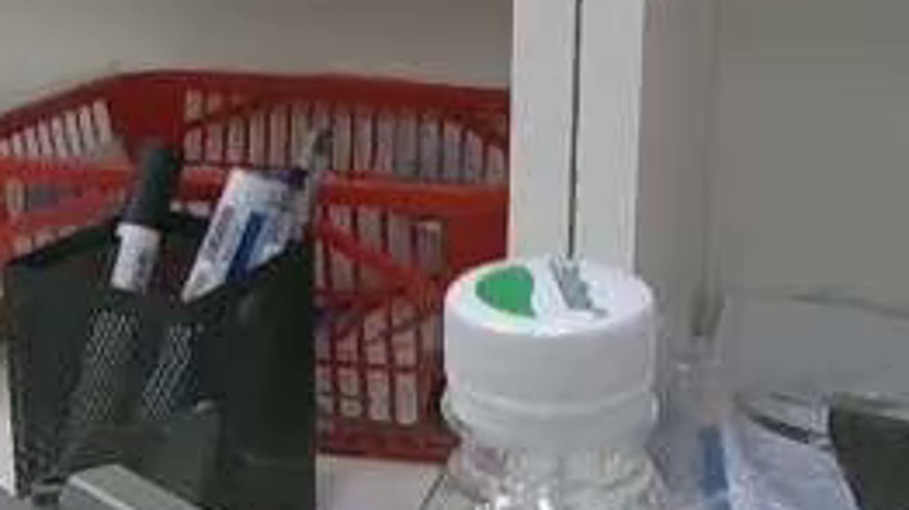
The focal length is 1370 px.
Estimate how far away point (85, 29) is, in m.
0.703
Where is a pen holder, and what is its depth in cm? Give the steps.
Position in the image: (209, 359)
Opposite edges: (12, 379), (313, 379)
Apparent span = 313 - 12 = 301 px
Physical span ≈ 9.6 cm
Depth = focal length × physical span / apparent span = 1370 × 9.6 / 301 = 43.7 cm
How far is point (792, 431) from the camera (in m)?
0.428
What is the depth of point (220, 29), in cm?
68.2
